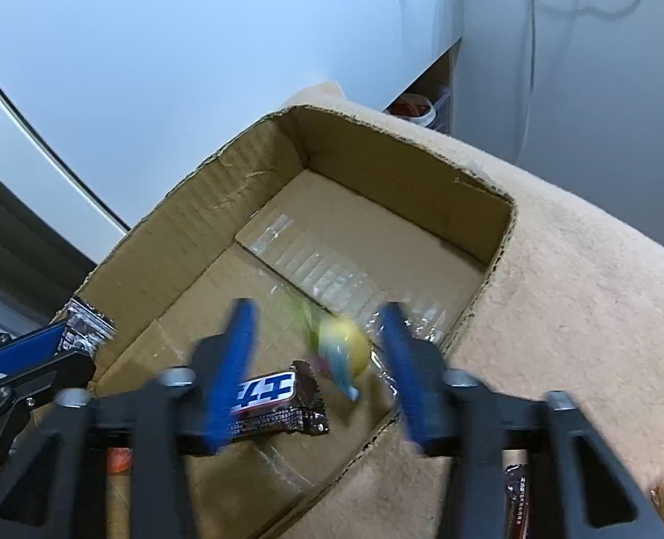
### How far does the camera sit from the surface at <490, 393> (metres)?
0.076 m

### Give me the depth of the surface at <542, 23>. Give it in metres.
0.387 m

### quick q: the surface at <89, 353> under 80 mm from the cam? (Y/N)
N

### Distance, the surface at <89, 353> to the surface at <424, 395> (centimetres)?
14.5 cm

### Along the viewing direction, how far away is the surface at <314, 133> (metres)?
0.220 m

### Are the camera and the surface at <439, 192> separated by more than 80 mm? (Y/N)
Y

